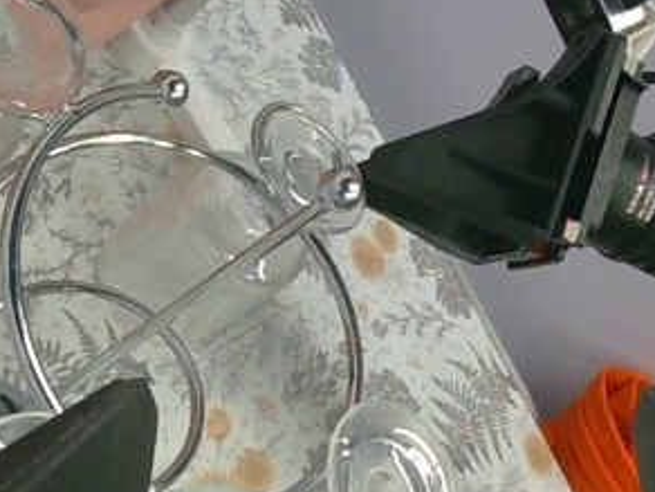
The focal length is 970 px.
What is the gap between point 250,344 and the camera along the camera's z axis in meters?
0.67

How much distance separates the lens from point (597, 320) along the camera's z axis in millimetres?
903

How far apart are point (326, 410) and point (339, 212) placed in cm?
33.5

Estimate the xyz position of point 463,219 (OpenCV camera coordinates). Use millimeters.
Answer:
(59, -11, 414)

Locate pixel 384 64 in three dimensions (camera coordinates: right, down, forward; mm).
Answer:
(58, -179, 958)

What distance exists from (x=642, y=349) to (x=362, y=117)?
13.36 inches

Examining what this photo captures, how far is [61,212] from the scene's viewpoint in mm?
614

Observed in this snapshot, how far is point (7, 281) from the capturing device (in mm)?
277

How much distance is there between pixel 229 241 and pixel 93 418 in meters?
0.28

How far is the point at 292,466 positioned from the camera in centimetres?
64.8

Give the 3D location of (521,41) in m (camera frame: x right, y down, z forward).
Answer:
(0.182, -0.190, 0.893)

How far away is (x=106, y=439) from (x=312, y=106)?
2.418 feet

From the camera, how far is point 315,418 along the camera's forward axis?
2.241 feet

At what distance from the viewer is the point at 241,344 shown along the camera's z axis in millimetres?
665

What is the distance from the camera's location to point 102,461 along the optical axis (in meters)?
0.12

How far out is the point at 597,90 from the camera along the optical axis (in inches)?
15.86
